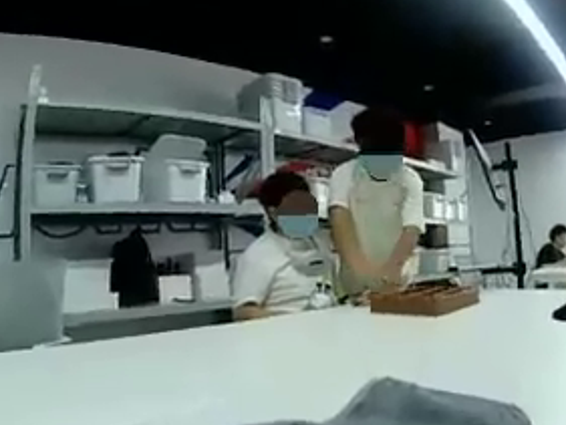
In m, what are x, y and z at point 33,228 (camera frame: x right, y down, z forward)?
(-1.508, 0.048, 2.255)

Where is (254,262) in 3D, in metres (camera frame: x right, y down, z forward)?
(-0.148, 0.263, 2.216)

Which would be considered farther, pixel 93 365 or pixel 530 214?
pixel 530 214

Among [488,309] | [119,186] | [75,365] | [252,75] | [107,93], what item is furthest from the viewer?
[252,75]

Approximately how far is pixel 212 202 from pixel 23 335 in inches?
51.51

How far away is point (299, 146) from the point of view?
3319mm

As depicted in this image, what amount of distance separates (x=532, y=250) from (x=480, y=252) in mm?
888

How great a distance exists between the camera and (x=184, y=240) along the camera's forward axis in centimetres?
293.5

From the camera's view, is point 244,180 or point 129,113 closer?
point 129,113

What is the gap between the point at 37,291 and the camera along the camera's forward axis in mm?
1611

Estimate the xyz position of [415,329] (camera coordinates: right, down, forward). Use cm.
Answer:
(33.9, 28.9, 101.0)

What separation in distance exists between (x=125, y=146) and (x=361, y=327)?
2204mm

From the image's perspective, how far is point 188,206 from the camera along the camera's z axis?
7.703 ft

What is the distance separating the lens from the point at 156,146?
7.597 feet

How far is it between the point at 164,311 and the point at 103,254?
567mm

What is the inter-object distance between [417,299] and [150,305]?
1.67 meters

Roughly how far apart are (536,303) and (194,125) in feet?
7.30

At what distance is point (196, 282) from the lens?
2694 mm

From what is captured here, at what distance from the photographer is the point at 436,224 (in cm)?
464.3

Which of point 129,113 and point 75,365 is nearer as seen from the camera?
point 75,365

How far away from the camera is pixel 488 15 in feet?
10.97

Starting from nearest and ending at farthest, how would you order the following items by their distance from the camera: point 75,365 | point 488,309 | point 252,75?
1. point 75,365
2. point 488,309
3. point 252,75

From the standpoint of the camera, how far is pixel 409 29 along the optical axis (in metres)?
3.66
